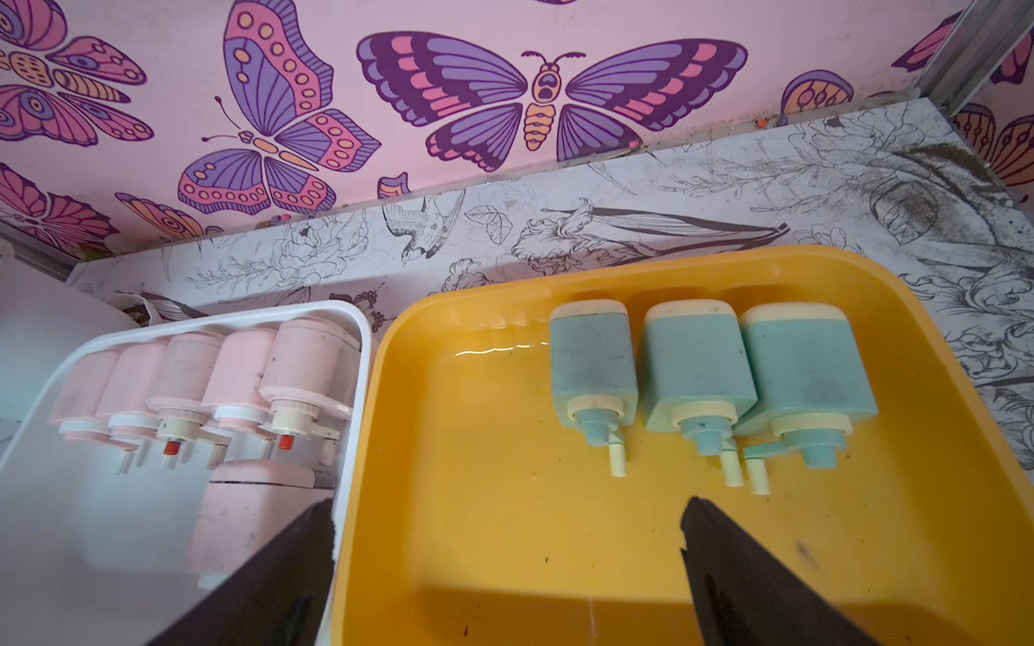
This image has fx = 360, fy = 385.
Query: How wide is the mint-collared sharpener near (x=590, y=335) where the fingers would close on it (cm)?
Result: 5.1 centimeters
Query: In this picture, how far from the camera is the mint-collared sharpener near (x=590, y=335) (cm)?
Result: 23.7 centimeters
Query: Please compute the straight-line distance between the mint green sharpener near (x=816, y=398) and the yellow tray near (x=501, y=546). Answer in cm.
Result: 22.0 centimeters
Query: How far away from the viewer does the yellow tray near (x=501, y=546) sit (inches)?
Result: 10.6 inches
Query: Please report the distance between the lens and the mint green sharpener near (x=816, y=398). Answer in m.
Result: 0.193 meters
